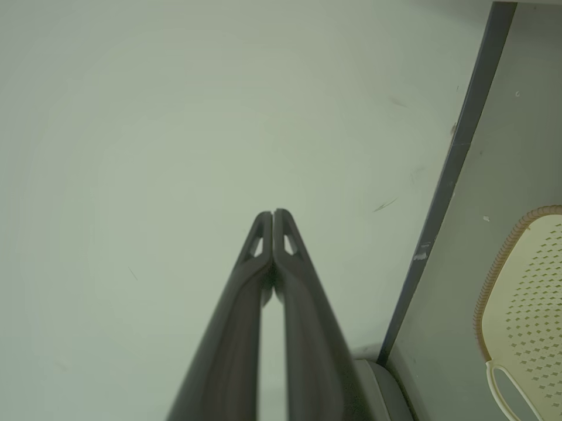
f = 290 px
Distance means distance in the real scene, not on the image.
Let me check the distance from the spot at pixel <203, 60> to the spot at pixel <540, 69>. roughly 50.8 cm
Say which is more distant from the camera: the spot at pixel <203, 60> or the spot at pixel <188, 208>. the spot at pixel <188, 208>
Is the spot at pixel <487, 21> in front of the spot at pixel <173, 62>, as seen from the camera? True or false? false
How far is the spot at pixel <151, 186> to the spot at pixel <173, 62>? roughly 22.3 cm
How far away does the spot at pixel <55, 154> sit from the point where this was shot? roughly 45.1 cm
